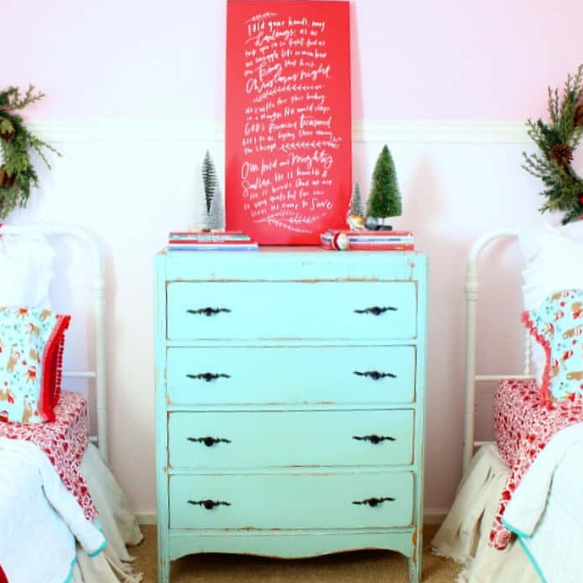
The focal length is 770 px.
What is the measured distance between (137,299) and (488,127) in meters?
1.33

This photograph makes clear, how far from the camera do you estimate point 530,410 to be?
2165 mm

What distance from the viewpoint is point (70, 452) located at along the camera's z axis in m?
2.14

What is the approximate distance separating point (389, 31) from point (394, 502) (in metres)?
1.52

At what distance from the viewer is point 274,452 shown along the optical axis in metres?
2.20

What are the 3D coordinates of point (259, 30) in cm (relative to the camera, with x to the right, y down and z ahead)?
(-11, -87, 254)

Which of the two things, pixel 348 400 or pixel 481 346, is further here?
pixel 481 346

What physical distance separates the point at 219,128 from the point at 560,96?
116cm

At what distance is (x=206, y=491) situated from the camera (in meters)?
2.20

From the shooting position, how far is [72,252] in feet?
8.53

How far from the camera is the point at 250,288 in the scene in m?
2.16

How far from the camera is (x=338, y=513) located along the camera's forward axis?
2.23 m

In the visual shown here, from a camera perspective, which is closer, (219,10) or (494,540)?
(494,540)

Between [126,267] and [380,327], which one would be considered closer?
[380,327]

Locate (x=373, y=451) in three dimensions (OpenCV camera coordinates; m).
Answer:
(0.24, 0.46, 2.22)

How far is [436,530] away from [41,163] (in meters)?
1.85

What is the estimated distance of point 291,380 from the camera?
2186mm

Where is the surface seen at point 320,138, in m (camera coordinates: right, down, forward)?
(0.10, -0.51, 2.57)

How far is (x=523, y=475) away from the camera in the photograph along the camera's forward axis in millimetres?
1985

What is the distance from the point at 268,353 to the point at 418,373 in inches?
17.1

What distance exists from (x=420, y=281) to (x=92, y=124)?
1.22 m
